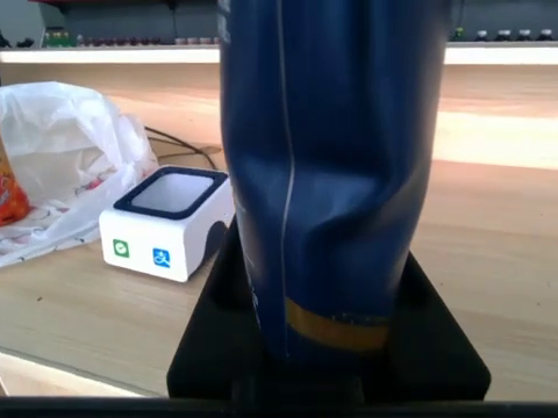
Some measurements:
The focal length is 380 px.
Question: Does pixel (310, 316) lie farther from the camera than pixel (73, 293)? Reply YES or NO.
Answer: NO

Question: Give the 3D distance separating pixel (51, 287) and pixel (195, 161). Give it in inches.
Answer: 14.0

Question: Please report the distance between the lens and pixel (456, 264). Give it in inches.
Answer: 14.3

Question: How far away from the viewer does pixel (51, 287) sit? Give it in inches.
Answer: 13.4

